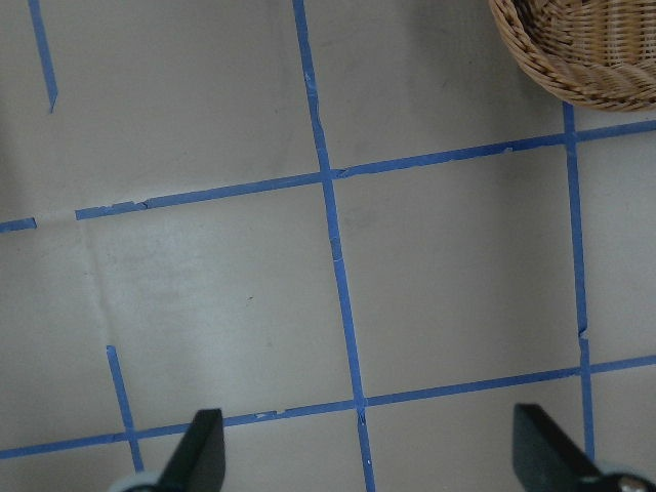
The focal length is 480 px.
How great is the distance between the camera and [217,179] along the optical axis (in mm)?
460

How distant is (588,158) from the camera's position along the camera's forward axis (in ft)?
1.496

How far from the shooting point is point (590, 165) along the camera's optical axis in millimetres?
457

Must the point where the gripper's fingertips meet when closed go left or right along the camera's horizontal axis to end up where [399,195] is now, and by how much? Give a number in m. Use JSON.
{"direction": "right", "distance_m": 0.055}

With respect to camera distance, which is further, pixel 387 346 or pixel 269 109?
pixel 387 346

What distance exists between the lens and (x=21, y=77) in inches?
17.54

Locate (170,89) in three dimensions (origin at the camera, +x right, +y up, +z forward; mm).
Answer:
(-149, 146, 446)

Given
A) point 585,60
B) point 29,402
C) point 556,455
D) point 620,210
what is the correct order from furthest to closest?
1. point 29,402
2. point 620,210
3. point 585,60
4. point 556,455

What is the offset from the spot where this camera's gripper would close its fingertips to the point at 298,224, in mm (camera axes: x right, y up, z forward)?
(-43, 78, 307)

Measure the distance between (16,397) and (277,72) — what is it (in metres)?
0.431

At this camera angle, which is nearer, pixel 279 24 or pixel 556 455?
pixel 556 455

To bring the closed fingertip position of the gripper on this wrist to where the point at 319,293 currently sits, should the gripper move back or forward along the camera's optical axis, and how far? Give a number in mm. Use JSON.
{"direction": "forward", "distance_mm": 319}

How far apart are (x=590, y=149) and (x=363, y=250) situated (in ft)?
0.780

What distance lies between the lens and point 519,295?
47.9cm

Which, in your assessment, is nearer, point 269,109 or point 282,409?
point 269,109

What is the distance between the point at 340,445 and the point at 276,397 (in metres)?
0.087

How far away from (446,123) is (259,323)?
0.268m

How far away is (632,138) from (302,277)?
344 mm

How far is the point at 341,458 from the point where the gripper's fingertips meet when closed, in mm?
389

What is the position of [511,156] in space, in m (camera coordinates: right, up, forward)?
(0.174, 0.086, 0.456)

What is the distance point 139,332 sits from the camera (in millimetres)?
487

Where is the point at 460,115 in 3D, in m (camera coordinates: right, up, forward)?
(0.123, 0.123, 0.449)

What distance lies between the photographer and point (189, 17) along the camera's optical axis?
436 mm

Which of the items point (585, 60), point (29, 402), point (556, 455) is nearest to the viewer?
point (556, 455)

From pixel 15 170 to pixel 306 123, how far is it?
0.286m

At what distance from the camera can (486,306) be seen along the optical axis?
1.579 feet

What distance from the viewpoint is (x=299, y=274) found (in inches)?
18.72
